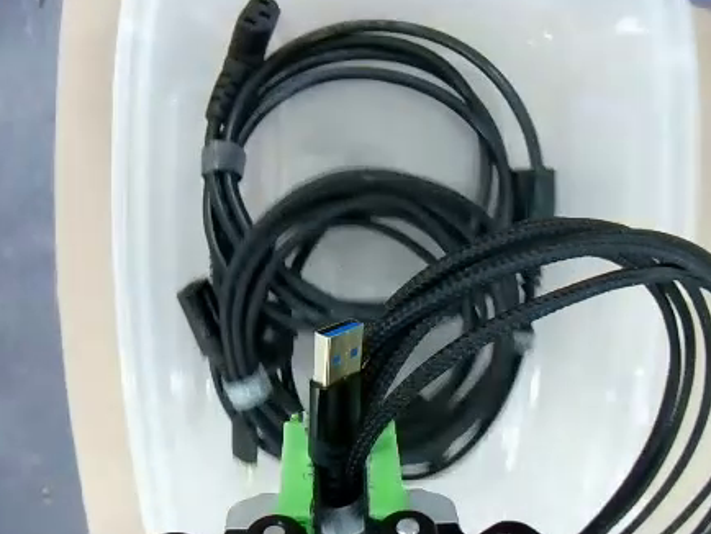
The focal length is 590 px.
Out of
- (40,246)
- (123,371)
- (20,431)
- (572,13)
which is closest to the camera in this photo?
(123,371)

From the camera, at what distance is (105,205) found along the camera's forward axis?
31.3 centimetres

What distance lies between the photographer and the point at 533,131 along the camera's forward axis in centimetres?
26.9

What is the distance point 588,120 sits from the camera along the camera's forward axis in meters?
0.267

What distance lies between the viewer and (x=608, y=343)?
33.0 centimetres

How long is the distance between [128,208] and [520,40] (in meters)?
0.211

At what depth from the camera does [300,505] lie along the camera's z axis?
114mm

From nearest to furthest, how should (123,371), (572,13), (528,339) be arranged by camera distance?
(123,371), (572,13), (528,339)

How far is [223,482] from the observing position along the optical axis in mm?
327

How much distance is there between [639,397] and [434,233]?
7.55 inches

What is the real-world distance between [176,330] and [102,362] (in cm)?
11.3

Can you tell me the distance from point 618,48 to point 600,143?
0.051m

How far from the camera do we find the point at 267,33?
247 mm

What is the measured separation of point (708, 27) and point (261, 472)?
38.1 centimetres

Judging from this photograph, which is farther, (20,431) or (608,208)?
(20,431)

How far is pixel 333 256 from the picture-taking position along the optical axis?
0.313 meters

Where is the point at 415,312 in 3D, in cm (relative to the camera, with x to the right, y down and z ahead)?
(1.4, 1.0, 13.7)

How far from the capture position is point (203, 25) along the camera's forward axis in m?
0.243

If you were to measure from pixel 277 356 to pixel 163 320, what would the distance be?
5.9 cm

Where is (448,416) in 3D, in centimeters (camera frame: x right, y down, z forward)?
(4.7, 7.5, 28.8)

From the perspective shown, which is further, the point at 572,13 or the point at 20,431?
the point at 20,431

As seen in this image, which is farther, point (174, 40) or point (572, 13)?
point (572, 13)

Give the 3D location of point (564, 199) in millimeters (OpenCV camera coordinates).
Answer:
(106, -35, 289)
